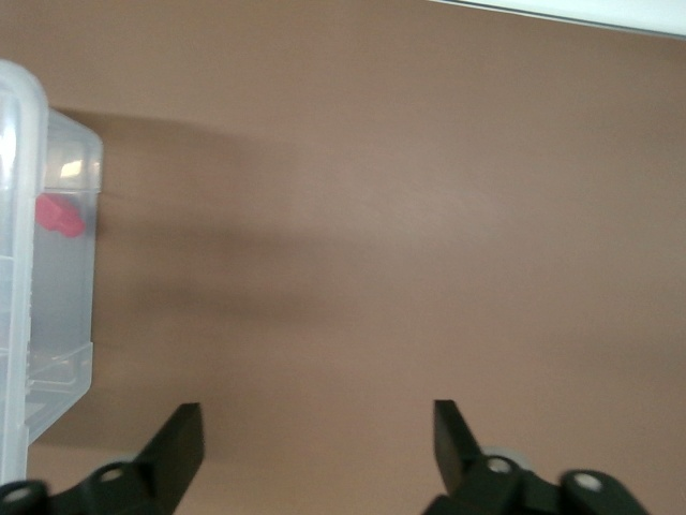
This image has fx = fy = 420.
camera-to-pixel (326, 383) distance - 53.4 centimetres
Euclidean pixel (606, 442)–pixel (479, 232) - 33.0 centimetres
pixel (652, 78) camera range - 50.0 centimetres
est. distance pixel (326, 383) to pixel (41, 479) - 38.7 centimetres
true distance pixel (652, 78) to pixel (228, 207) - 54.0 centimetres
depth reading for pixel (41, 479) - 53.0 centimetres
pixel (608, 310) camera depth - 52.8 centimetres
